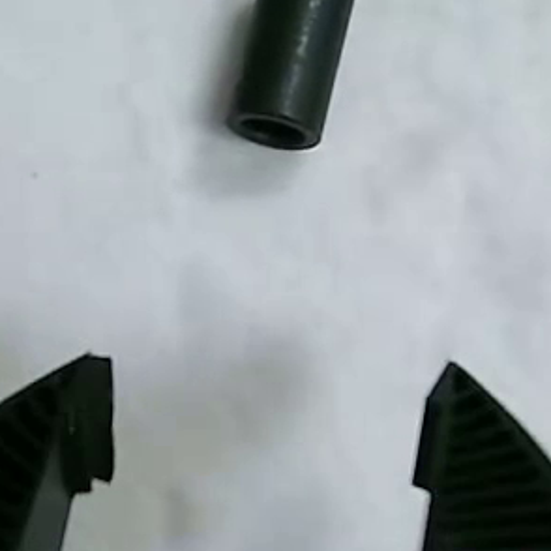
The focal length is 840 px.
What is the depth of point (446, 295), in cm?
15.1
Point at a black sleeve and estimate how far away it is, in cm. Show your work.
Position in the image: (295, 42)
Edges: (248, 33), (340, 55)
Apparent size = sqrt((340 - 248)^2 + (55 - 33)^2) = 95 px
Real size: about 1.8 cm
Depth = focal length * real size / apparent size = 840 * 1.8 / 95 = 15.9 cm
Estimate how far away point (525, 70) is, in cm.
15.9
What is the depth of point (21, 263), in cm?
16.3
